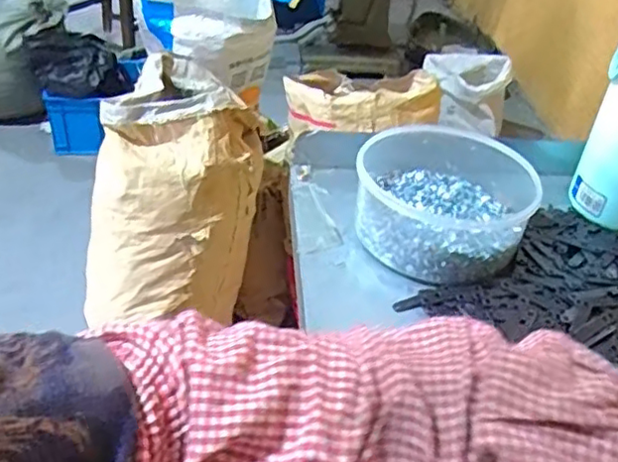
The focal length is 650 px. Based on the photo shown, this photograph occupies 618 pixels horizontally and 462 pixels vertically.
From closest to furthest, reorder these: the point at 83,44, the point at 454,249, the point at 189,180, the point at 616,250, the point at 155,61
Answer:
the point at 454,249 → the point at 616,250 → the point at 189,180 → the point at 155,61 → the point at 83,44

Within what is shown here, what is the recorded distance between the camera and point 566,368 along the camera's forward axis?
28.6 cm

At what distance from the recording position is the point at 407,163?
23.73 inches

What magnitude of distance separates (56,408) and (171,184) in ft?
3.28

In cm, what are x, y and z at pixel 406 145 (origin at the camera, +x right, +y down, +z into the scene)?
(8.8, -7.8, 59.3)

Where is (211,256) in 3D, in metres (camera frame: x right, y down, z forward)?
(-0.196, 0.051, 1.323)

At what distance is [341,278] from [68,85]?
187.4 cm

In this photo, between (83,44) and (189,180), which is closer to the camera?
(189,180)

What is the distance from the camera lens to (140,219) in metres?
1.24

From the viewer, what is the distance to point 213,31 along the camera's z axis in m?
1.52

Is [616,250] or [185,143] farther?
[185,143]

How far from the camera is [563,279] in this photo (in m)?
0.52

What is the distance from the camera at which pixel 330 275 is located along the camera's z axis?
1.747ft

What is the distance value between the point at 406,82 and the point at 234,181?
0.48m

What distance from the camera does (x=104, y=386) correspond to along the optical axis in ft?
0.83

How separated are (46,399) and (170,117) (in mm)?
1029

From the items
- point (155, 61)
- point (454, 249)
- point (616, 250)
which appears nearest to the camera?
point (454, 249)

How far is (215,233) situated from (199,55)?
1.500 ft

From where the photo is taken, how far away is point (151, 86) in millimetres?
1382

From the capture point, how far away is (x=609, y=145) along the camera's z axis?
0.58 meters

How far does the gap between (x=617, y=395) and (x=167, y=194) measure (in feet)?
3.36

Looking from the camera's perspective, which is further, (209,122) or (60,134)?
(60,134)

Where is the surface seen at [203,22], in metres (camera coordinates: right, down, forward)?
(-0.244, -0.485, 1.509)
